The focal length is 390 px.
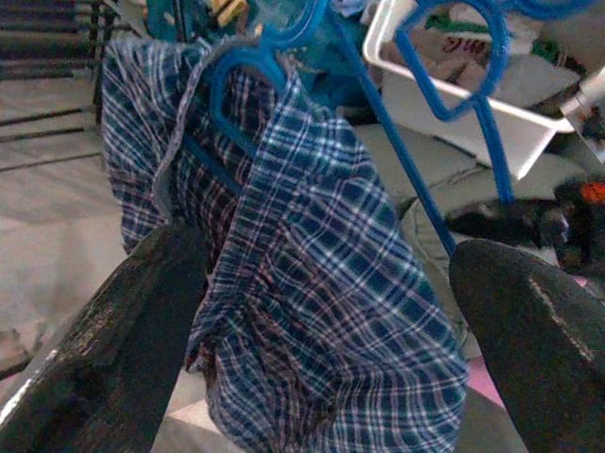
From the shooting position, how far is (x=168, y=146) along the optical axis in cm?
27.4

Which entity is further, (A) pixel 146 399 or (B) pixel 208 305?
(B) pixel 208 305

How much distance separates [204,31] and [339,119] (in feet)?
2.308

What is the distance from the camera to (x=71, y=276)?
0.947m

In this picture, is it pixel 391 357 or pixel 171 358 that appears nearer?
pixel 171 358

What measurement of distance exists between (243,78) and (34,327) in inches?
34.28

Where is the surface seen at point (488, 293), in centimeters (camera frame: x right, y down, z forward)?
(4.1, 1.6, 8.7)

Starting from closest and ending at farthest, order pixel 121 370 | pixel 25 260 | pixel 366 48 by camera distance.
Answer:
pixel 121 370
pixel 366 48
pixel 25 260

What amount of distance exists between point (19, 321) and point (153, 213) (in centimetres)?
73.6

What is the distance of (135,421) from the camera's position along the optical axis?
2.66 inches

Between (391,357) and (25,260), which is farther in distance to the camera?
(25,260)

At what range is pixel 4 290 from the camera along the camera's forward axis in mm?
877

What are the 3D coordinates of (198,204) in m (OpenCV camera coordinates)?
(-0.087, -0.017, 0.309)

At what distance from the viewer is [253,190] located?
0.243 meters

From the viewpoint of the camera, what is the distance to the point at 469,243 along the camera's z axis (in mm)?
96

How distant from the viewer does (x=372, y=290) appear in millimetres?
237

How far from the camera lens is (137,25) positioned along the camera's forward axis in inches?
36.13

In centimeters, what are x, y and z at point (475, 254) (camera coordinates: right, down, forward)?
(4.1, 0.7, 9.3)

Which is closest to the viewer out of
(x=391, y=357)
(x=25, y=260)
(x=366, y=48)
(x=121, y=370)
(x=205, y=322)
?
(x=121, y=370)

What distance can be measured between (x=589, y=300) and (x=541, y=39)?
3.126 ft

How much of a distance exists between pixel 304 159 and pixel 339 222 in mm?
44

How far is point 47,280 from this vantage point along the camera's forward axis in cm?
92.1

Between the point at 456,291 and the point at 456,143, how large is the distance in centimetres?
73.4
